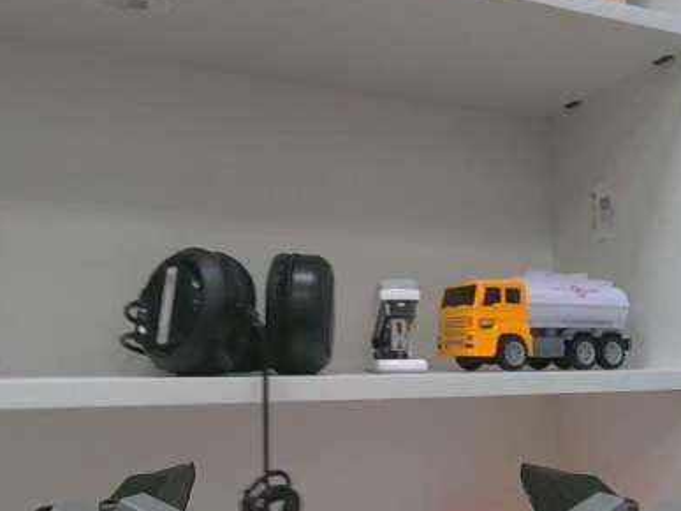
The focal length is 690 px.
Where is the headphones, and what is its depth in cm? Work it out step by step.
Position in the image: (196, 321)
Endpoints: (227, 256), (227, 372)
Size in the image = 372 - 256 = 116 px
Physical size: about 8.8 cm
Distance = focal length * physical size / size in the image = 690 * 8.8 / 116 = 52.3 cm
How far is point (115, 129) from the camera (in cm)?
69.4
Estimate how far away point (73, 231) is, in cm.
67.5
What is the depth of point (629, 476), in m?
0.757
